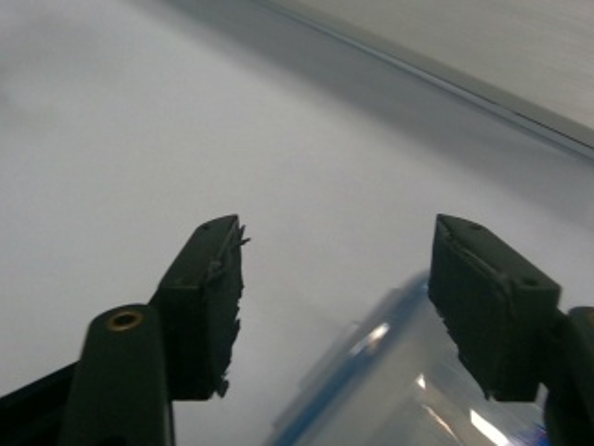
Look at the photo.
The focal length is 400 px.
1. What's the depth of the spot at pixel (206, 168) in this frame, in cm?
The camera is 21.5 centimetres from the spot at pixel (206, 168).
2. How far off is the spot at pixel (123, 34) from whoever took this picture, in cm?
The spot at pixel (123, 34) sits about 28.8 centimetres away.
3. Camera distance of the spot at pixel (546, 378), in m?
Estimated at 0.070 metres.
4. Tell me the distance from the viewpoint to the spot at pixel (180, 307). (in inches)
Roughly 2.8 inches from the viewpoint.
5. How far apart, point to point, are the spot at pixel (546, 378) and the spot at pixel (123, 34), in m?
~0.319 metres
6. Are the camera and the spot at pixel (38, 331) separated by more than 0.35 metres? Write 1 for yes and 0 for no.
0
